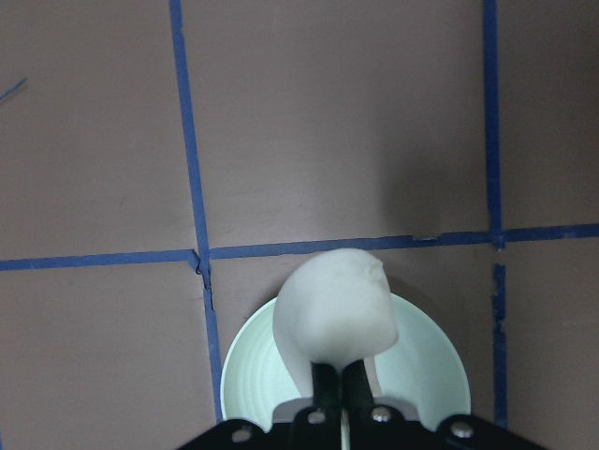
Q: I need the actual distance from the spot at pixel (138, 131) to the spot at pixel (64, 275), not the on-screen one. Answer in m. Format: JSON
A: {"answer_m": 0.152}
Q: What is the distance between the spot at pixel (457, 336) and the spot at pixel (99, 372), measured point to point? Answer in m. Format: JSON
A: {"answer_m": 0.326}
Q: How far apart are the spot at pixel (399, 56) and the spot at pixel (128, 88) in real space, point to point? Answer in m. Format: JSON
A: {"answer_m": 0.225}
Q: So how far away from us is the spot at pixel (457, 336) in this picture? Answer in m. Format: JSON
A: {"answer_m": 0.353}
Q: whats closer to the camera the spot at pixel (399, 56) or the spot at pixel (99, 372)
Format: JSON
A: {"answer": "spot at pixel (399, 56)"}
Q: Can you tell how far the spot at pixel (138, 131) is from the camera? Answer in m. Format: JSON
A: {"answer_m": 0.372}
Q: What's the camera's distance to the spot at pixel (64, 275)? Answer in m. Format: JSON
A: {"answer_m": 0.401}
